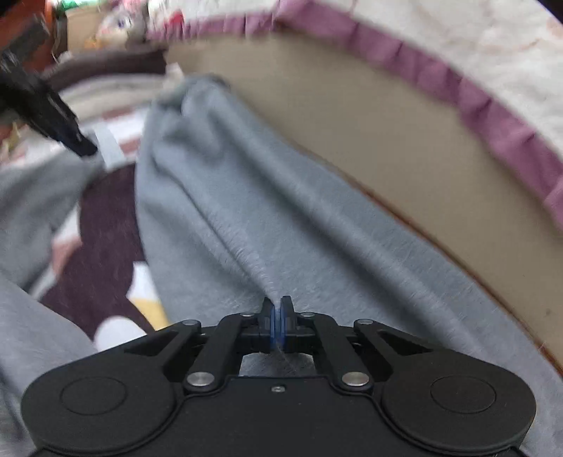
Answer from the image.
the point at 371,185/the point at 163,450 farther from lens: point at 371,185
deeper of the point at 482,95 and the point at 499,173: point at 499,173
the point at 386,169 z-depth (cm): 29.0
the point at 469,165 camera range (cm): 20.5
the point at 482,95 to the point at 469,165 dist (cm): 7.8
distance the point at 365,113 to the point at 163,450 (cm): 33.3
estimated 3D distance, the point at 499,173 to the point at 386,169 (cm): 14.0
